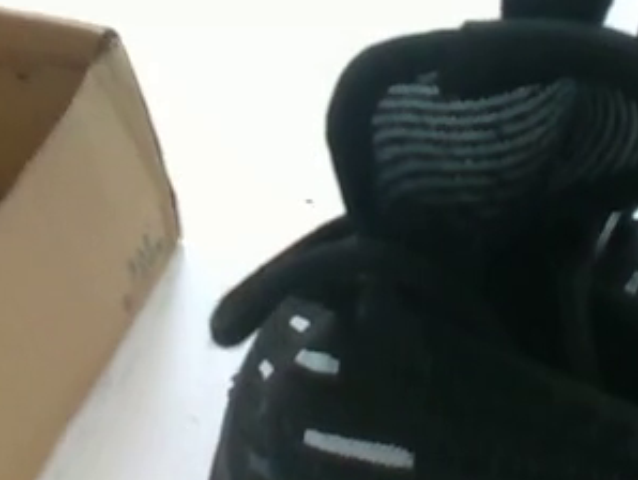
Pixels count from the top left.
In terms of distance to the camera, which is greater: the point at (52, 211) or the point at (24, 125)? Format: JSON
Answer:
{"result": "point at (24, 125)"}
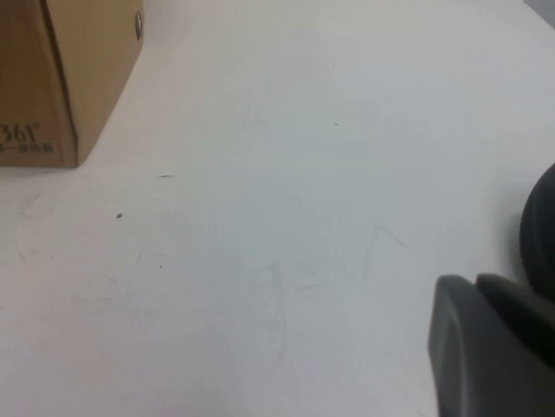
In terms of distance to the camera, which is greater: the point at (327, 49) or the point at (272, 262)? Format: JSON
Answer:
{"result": "point at (327, 49)"}
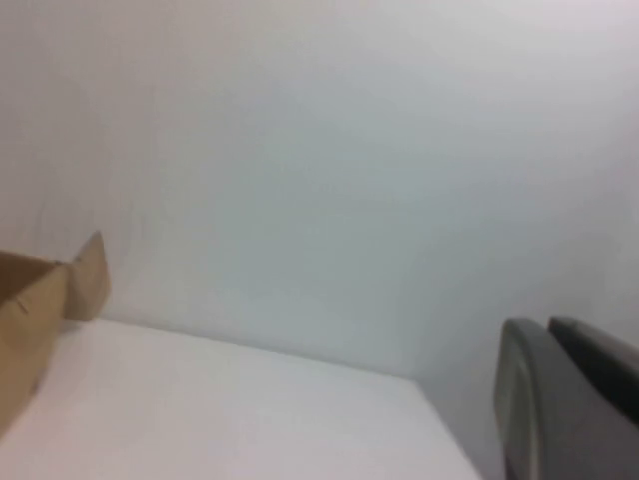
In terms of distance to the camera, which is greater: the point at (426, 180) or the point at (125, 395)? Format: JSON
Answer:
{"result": "point at (426, 180)"}
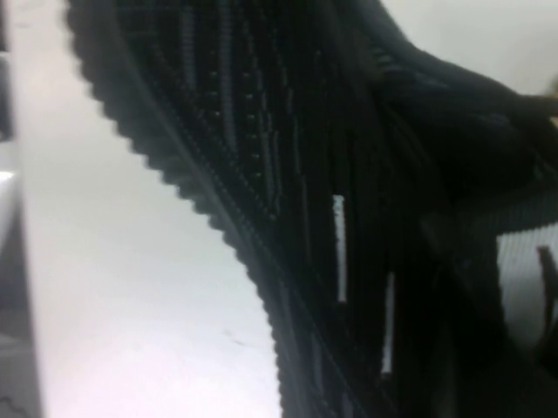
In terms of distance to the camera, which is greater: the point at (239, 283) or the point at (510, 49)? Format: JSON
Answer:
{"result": "point at (510, 49)"}
